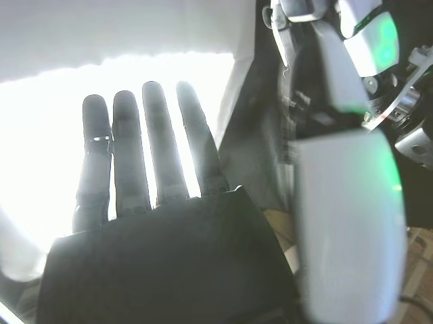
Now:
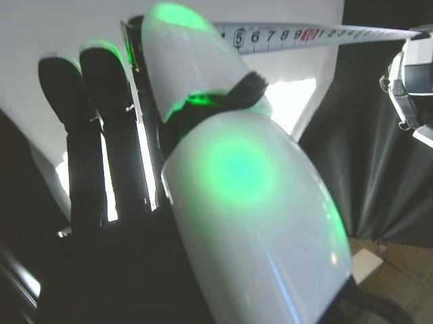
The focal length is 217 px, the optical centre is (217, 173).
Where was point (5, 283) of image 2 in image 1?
out of view
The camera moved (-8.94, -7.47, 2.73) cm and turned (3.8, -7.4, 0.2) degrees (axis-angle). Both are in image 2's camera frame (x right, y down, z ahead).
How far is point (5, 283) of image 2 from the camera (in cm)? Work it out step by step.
Same point in image 1: out of view, so can't triangulate
Depth by eye: about 36.1 cm
